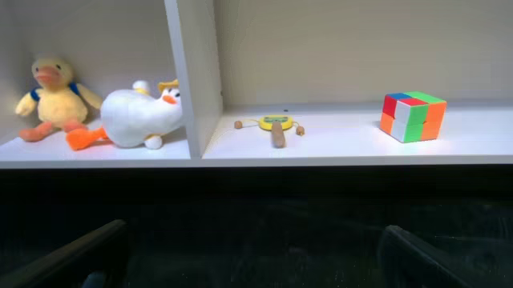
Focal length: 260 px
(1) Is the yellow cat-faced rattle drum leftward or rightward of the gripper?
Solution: right
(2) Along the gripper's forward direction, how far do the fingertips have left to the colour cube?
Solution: 224 mm
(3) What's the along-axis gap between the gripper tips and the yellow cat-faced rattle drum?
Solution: 271 mm
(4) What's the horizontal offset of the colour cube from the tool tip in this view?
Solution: 184 mm right
